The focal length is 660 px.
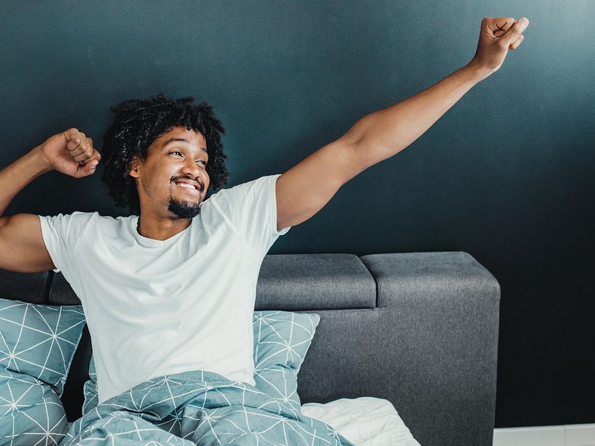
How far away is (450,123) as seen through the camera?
2.14 metres

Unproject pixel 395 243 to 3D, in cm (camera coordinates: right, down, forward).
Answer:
(32, 7, 223)

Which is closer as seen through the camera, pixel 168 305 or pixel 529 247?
pixel 168 305

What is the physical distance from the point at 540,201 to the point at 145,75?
4.41 feet

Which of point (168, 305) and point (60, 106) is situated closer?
point (168, 305)

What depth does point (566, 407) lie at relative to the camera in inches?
97.0

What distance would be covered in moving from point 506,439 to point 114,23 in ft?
6.38

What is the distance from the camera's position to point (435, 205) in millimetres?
2207

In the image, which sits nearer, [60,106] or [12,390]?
[12,390]

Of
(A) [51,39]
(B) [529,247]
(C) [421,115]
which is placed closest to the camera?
(C) [421,115]

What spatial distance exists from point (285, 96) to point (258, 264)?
59cm

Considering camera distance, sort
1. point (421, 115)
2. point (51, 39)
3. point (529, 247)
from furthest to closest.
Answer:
point (529, 247)
point (51, 39)
point (421, 115)

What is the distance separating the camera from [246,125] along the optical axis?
206cm

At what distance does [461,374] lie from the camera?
204cm

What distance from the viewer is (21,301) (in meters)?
1.85

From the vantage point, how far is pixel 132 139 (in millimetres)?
1839

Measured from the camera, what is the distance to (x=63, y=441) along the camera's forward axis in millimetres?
1448

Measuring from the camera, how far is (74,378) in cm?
193

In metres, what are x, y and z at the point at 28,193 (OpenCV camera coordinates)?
(-0.84, -0.09, 2.04)

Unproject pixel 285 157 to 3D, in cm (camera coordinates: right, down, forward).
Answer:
(-4, -21, 210)

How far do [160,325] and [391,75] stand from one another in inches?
41.0

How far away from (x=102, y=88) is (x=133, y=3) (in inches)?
10.5

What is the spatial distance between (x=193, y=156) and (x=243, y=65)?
0.39 meters
